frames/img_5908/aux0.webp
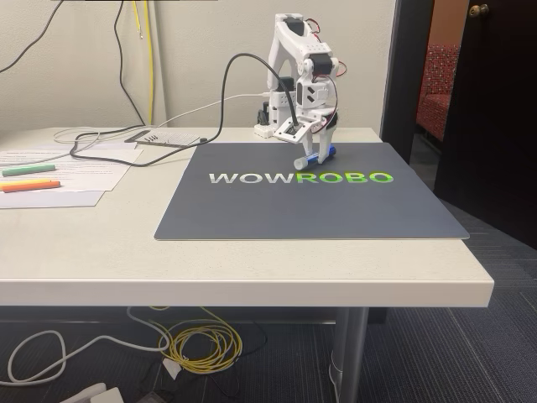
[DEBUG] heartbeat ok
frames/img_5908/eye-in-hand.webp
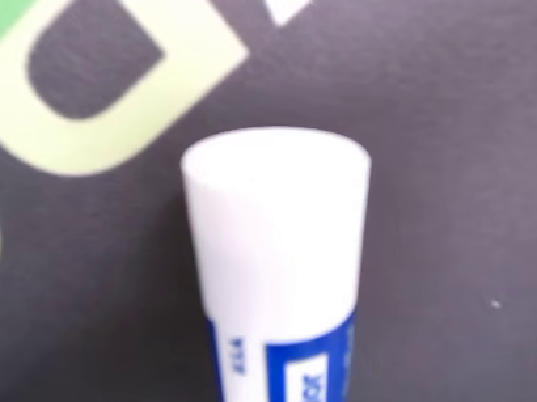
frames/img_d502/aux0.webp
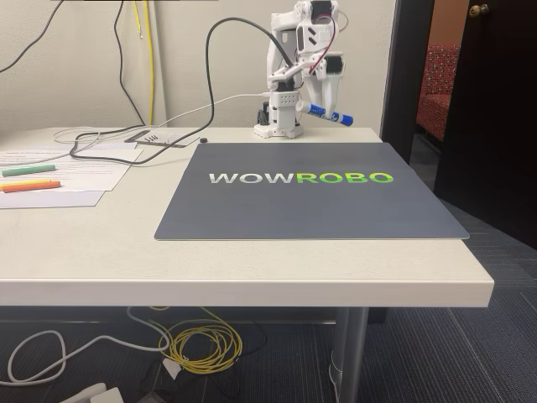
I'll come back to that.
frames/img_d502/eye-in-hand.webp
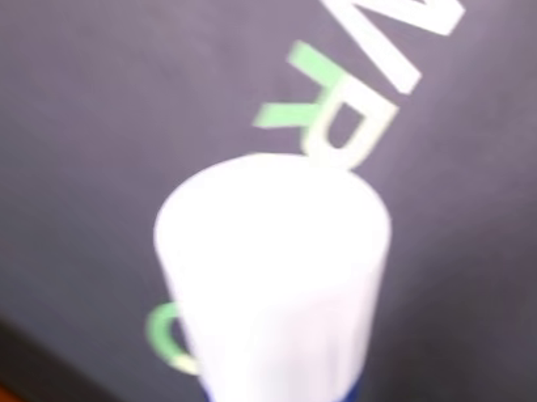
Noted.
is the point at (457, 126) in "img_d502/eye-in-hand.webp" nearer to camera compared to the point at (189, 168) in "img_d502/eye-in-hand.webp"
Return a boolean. true
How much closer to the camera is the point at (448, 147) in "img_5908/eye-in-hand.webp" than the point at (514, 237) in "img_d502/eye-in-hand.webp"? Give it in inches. 3.5 inches
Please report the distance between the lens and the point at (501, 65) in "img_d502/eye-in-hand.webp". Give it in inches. about 5.5 inches
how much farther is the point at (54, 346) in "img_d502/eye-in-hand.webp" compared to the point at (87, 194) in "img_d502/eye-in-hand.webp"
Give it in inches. about 1.5 inches
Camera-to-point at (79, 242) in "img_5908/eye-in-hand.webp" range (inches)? about 2.7 inches
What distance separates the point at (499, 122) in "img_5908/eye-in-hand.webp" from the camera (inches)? about 2.4 inches
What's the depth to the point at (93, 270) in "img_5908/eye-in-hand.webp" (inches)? about 2.8 inches
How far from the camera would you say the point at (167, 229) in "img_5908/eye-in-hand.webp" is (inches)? about 2.7 inches
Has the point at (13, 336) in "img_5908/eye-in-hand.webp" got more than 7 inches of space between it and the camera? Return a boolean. false
